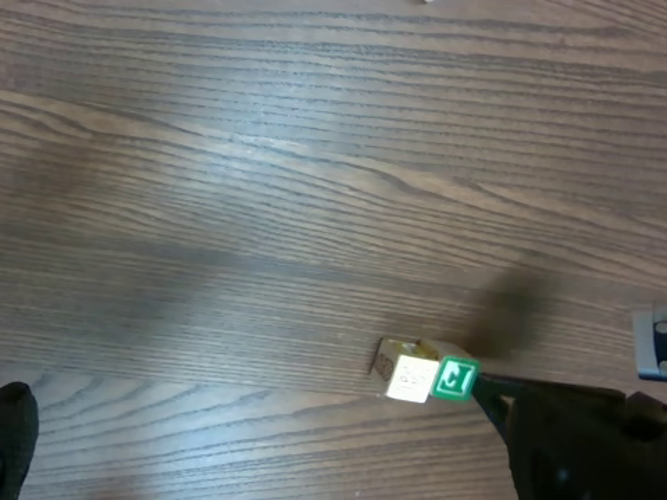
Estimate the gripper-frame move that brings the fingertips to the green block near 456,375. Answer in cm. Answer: The gripper should go 12.7 centimeters to the right, 13.5 centimeters down and 16.3 centimeters forward.
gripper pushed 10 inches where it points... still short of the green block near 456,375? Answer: nope
